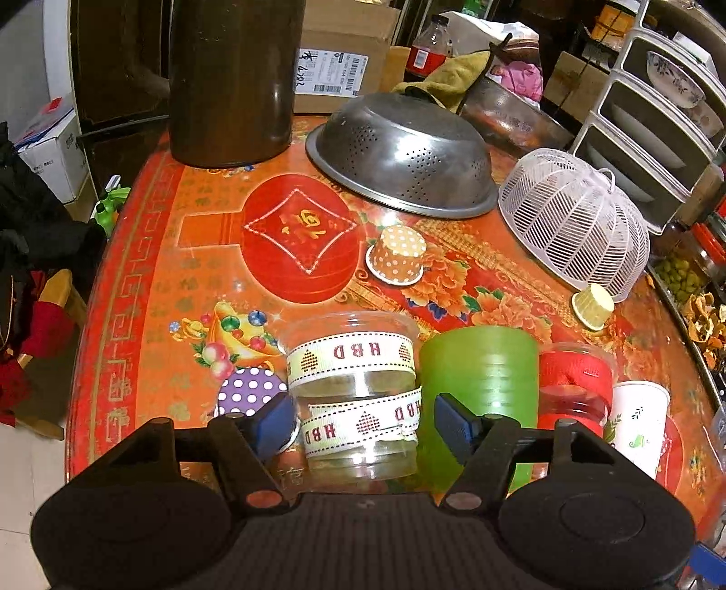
What is the depth value of the upside-down steel colander at pixel (404, 154)?
Answer:
0.321 meters
From this vantage point, how far off is the cardboard box at pixel (340, 59)?
Answer:
0.374 meters
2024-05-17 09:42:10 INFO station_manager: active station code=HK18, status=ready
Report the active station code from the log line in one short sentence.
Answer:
The active station code is HK18.
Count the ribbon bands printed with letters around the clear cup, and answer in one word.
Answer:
Two
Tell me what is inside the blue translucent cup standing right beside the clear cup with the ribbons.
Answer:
The translucent cup beside the clear one with ribbons is green, not blue, and its contents can't be seen.
Let me check the distance from point (543, 177) to the cardboard box at pixel (340, 59).
Answer:
0.320 meters
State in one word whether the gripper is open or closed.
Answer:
Open
